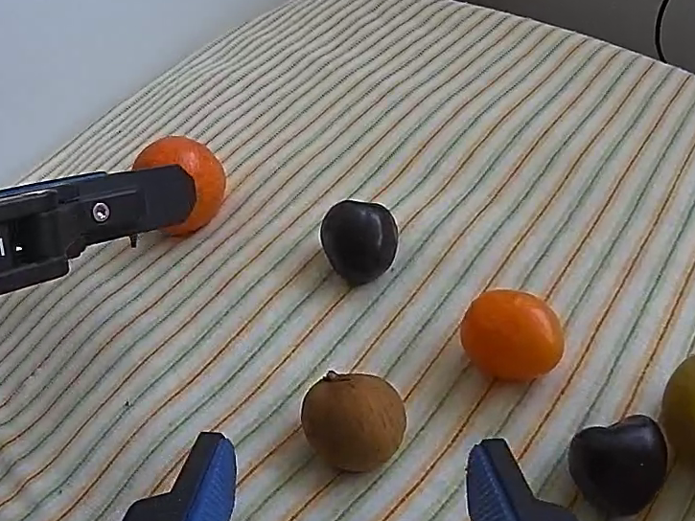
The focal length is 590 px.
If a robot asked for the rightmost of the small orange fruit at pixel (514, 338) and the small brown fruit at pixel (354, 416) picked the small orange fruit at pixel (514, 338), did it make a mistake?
no

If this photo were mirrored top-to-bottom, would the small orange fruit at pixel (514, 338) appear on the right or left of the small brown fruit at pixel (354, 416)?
right

